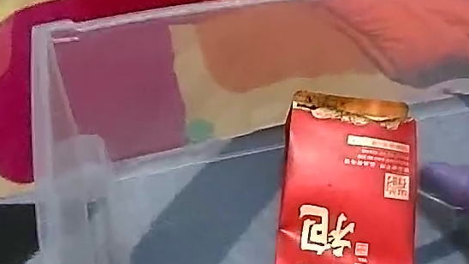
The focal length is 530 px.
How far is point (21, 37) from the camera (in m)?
0.362
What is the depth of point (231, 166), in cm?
23.4
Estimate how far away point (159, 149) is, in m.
0.233
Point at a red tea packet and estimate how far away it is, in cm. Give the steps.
Position in the image: (348, 201)
Endpoints: (277, 248), (413, 254)
Apparent size = sqrt((413 - 277)**2 + (254 - 248)**2) = 136 px
Physical size ~ 5.3 cm
Depth = focal length * physical size / apparent size = 530 * 5.3 / 136 = 20.7 cm
